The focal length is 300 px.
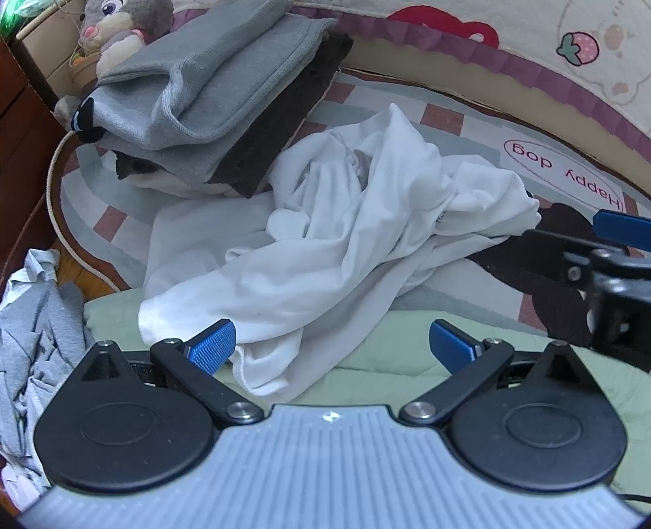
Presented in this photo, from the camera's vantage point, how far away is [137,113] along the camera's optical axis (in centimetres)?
25.4

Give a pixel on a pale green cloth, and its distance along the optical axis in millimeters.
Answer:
[387, 358], 306 millimeters

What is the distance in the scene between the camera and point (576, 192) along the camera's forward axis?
0.398 m

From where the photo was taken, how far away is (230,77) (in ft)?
0.872

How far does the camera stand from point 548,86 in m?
0.375

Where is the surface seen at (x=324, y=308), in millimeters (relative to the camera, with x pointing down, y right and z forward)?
(50, -7, 289)

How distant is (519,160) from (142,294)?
628mm

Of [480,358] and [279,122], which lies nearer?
[480,358]

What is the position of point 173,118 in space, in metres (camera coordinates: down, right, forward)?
(-0.125, -0.142, 0.224)

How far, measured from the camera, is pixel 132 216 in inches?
16.27

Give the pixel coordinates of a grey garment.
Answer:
[37,326]

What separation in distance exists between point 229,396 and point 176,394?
14 mm

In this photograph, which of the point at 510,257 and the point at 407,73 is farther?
the point at 407,73

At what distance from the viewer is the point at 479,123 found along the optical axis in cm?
47.7

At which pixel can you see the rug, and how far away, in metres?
(468,122), 0.478 metres

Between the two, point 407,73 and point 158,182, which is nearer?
point 158,182

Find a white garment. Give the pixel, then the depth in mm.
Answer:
(346, 244), 291 mm

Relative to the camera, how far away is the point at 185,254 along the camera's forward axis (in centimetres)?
37.8

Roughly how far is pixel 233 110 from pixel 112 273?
0.320m

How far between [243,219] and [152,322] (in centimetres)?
18.3

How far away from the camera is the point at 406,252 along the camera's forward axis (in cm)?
31.4
